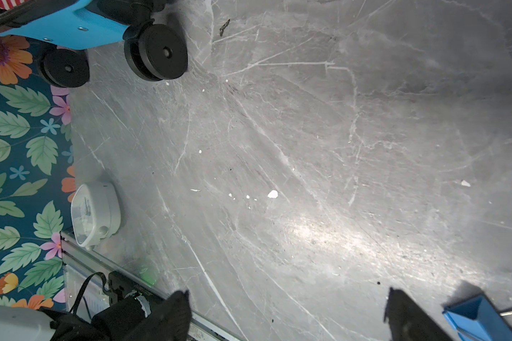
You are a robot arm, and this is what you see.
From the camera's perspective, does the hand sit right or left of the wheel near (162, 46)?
right
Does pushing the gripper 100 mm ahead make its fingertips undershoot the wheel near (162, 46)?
Yes
